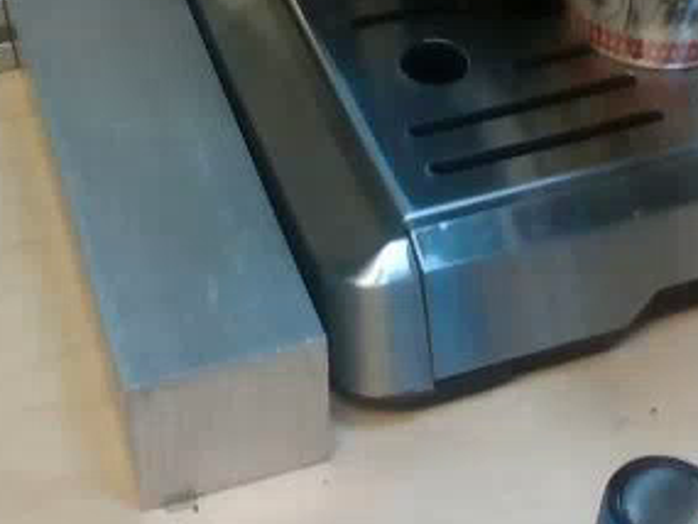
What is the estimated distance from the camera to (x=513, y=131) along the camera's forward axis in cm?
38.8

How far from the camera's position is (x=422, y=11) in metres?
0.423

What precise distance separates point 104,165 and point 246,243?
0.155 ft

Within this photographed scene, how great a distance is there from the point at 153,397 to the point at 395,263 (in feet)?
0.220

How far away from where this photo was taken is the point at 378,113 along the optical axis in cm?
39.3

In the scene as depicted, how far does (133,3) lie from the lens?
434 millimetres

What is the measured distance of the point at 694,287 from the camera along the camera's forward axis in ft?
1.390

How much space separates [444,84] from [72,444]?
0.458ft

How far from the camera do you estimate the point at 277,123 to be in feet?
1.300

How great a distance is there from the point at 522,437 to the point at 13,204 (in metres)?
0.170

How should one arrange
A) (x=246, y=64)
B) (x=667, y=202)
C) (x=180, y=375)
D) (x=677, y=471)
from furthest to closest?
(x=246, y=64), (x=667, y=202), (x=180, y=375), (x=677, y=471)

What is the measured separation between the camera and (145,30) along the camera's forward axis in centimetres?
42.5

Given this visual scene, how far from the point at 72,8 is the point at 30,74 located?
0.029m

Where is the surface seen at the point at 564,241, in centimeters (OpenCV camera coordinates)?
(5.4, -0.5, 37.1)

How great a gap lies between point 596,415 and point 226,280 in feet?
0.353

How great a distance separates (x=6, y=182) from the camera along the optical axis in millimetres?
455

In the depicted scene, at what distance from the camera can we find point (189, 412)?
1.167ft

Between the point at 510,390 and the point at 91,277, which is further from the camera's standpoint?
the point at 510,390

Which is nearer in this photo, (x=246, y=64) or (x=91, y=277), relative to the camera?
(x=91, y=277)

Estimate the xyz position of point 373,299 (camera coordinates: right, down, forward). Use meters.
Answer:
(0.006, 0.009, 0.362)

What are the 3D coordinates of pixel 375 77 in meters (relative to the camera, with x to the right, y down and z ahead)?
(0.007, -0.050, 0.402)

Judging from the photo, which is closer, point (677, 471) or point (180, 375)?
point (677, 471)

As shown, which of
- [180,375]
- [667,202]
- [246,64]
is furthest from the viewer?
[246,64]
